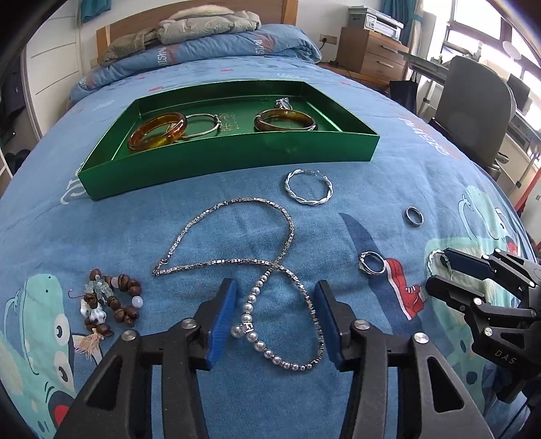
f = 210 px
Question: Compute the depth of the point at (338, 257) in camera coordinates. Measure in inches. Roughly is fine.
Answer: 5

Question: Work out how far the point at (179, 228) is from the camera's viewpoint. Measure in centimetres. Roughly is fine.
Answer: 14

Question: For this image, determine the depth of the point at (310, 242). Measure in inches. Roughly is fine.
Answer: 5

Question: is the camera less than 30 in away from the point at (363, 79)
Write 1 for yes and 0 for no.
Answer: 0

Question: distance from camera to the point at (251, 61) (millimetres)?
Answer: 658

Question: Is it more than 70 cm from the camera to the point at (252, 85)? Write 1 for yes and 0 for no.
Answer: 0

